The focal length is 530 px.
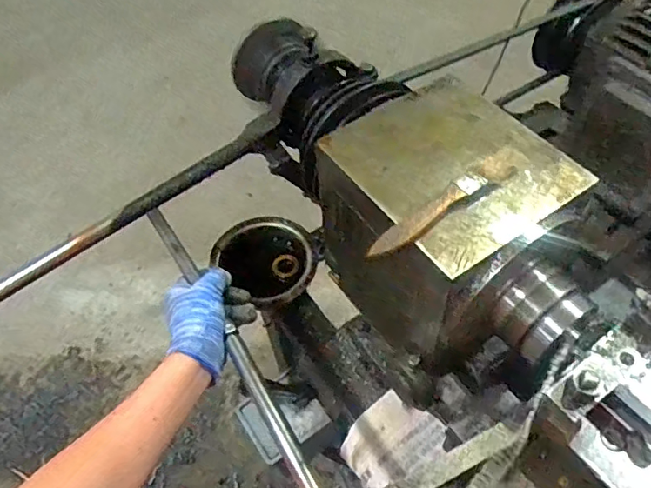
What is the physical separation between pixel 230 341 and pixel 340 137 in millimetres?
222

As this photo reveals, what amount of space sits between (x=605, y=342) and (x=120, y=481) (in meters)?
0.398

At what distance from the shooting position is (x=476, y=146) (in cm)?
43.3

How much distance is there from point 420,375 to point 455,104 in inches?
9.82

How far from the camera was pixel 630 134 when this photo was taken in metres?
0.529

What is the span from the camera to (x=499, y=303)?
41.1 centimetres

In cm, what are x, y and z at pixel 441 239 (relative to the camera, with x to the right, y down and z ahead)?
(8.5, -0.3, 38.0)

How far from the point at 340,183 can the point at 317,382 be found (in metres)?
0.284

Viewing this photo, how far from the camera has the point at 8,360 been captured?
1481 mm

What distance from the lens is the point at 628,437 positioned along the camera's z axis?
1.260ft

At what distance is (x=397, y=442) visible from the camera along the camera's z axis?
1.888ft

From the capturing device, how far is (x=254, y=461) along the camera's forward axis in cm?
128.5

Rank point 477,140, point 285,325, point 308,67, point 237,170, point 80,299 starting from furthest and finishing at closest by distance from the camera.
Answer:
1. point 237,170
2. point 80,299
3. point 285,325
4. point 308,67
5. point 477,140

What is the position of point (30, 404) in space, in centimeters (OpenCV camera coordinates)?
(-77.1, 42.0, 140.7)

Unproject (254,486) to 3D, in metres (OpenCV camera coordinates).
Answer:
(-0.166, 0.570, 1.253)

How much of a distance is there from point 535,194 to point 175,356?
1.106 ft

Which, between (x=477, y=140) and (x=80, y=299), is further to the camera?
(x=80, y=299)

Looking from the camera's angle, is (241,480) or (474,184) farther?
(241,480)

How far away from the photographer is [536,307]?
395mm

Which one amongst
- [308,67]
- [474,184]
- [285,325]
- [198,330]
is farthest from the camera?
[285,325]

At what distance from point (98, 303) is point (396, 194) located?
1.432 m

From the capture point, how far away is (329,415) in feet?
2.111

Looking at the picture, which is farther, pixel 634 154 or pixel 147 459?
pixel 634 154
